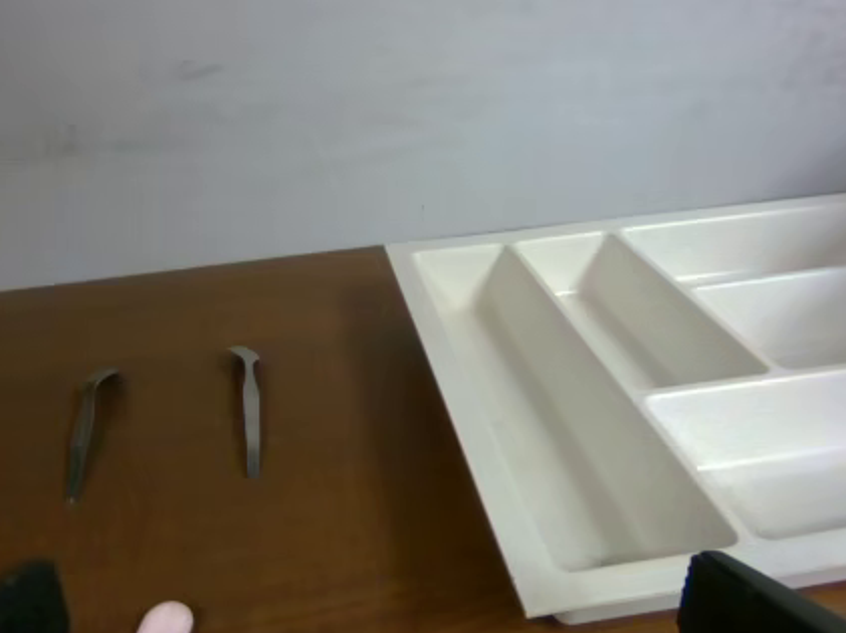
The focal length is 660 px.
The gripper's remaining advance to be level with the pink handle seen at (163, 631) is 12.5 cm.
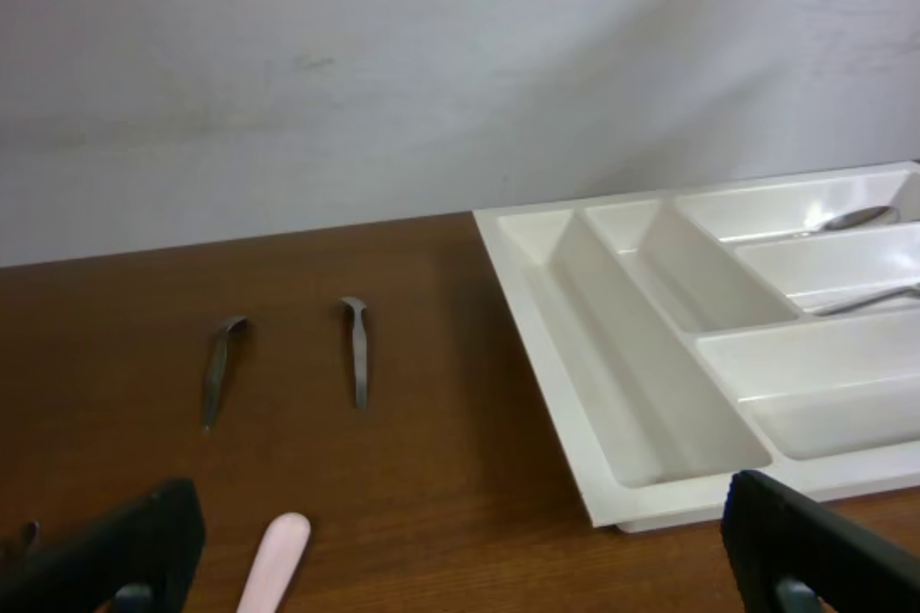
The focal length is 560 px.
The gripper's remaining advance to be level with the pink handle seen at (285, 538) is 12.5 cm.
